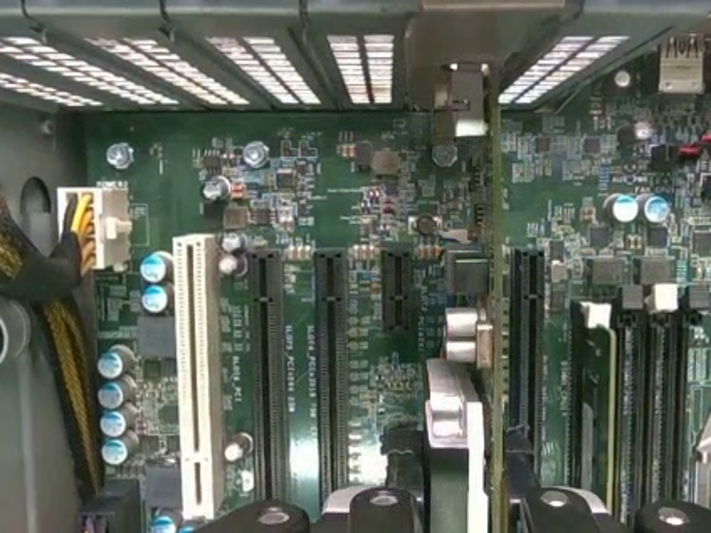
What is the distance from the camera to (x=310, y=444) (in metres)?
0.213

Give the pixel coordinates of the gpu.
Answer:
(452, 417)

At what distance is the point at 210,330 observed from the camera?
0.203 meters

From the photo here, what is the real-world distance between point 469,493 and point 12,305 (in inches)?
4.73

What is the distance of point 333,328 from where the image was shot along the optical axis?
207 millimetres

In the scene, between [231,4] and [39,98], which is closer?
[231,4]

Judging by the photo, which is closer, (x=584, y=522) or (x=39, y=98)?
(x=584, y=522)

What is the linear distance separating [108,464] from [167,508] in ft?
0.076

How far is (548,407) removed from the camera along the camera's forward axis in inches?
8.19

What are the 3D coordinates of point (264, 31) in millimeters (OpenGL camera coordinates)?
(-14, 38, -107)

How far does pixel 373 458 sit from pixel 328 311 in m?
0.050

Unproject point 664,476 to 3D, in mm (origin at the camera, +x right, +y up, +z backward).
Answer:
(100, -68, -206)

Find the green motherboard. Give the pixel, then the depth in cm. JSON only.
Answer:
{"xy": [298, 174], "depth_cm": 20.6}

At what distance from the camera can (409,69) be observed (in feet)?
0.443

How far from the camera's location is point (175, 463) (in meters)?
0.216

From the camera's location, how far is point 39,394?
0.645 feet

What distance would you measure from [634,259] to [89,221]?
161 mm

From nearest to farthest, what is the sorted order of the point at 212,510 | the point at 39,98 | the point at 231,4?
the point at 231,4
the point at 39,98
the point at 212,510

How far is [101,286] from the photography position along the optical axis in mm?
213
